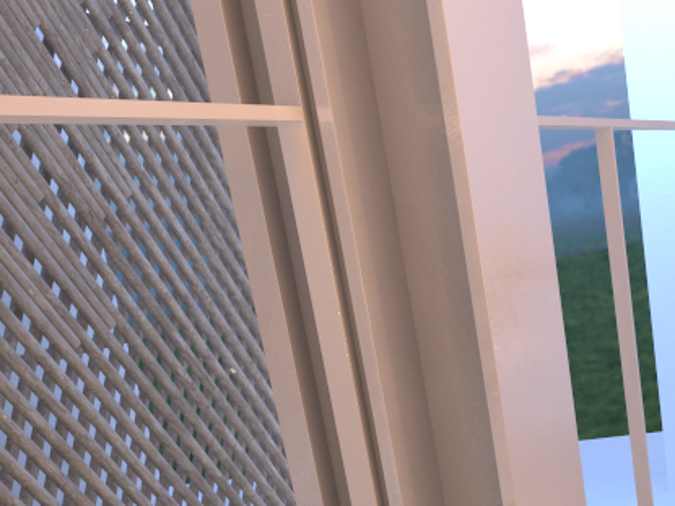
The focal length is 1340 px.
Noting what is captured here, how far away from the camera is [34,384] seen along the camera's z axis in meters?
3.27

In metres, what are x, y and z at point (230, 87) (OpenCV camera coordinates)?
(-0.06, -0.09, 0.92)

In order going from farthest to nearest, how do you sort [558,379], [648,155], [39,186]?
1. [648,155]
2. [39,186]
3. [558,379]

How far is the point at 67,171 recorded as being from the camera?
3.64m

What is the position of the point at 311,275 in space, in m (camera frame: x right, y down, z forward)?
(-0.02, 0.01, 0.90)

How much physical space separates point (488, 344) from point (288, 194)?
17 cm

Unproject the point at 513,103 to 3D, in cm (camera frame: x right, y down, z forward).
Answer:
(11, -9, 95)

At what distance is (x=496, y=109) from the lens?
920 mm

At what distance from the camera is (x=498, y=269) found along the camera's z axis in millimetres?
885

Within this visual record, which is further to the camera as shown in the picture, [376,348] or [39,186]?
[39,186]

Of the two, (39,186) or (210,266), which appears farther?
(210,266)

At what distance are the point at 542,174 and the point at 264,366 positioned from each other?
360cm

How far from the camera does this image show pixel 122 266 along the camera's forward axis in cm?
380

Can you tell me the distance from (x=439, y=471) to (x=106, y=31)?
3196mm

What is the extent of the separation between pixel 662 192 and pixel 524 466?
27.1 ft

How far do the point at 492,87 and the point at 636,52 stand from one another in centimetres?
827

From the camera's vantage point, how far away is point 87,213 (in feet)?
12.1

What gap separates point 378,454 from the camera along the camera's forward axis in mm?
909

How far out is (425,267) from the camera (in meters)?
0.95

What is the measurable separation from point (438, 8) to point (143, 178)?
3.21m

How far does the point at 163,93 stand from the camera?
4244mm

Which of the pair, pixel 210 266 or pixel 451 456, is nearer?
pixel 451 456

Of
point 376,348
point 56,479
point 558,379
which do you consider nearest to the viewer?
point 376,348
